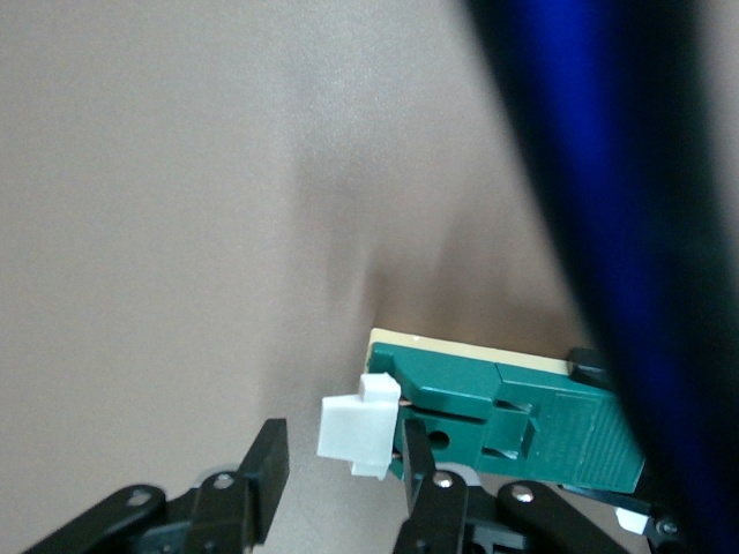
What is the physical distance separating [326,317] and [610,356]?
0.13 metres

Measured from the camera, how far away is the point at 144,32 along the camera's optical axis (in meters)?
0.18

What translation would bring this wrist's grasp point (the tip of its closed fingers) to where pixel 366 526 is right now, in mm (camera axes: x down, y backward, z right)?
(66, -61, 8)

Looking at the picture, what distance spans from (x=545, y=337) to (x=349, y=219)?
0.10 metres

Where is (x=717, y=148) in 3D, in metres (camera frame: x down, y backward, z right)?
(-0.052, -0.176, 0.137)

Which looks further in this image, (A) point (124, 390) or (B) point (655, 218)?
(A) point (124, 390)

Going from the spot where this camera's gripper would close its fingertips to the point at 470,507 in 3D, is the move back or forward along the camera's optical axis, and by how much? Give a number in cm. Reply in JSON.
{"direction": "back", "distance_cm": 5.4}

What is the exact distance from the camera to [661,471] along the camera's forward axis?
0.19 metres

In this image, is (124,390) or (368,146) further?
(124,390)

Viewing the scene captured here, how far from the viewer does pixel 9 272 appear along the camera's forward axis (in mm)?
209

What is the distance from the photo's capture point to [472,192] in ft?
0.61

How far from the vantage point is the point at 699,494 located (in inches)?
7.88

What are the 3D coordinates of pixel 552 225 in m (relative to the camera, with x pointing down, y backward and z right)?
(-0.022, -0.187, 0.076)

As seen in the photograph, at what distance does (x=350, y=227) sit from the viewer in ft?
0.63

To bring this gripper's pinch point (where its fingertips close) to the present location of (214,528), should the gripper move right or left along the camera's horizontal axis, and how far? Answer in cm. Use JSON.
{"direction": "left", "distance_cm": 2.1}

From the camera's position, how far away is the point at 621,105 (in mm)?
175

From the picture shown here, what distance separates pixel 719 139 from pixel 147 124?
23.3cm

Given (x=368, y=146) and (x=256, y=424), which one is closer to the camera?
(x=368, y=146)

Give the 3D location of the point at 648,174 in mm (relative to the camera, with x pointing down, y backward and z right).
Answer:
(-42, -180, 112)

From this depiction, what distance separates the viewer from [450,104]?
0.18 metres

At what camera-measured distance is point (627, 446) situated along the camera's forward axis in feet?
0.58

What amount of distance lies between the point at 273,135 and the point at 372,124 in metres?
0.04

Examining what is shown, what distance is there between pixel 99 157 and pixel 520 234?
184 millimetres

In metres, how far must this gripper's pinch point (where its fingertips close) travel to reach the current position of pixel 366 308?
0.06

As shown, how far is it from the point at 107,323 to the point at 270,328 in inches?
3.10
